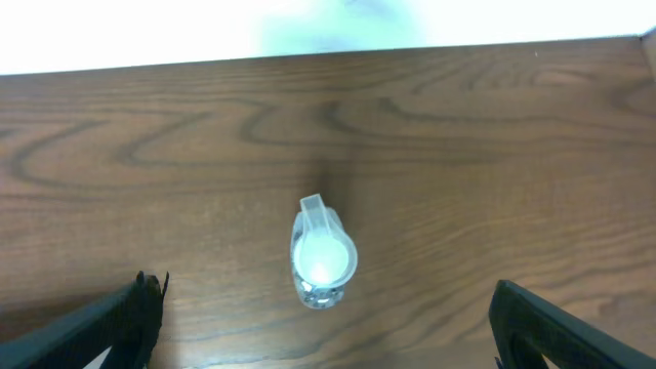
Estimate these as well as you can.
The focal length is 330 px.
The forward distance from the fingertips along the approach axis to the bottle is 11.7 centimeters.
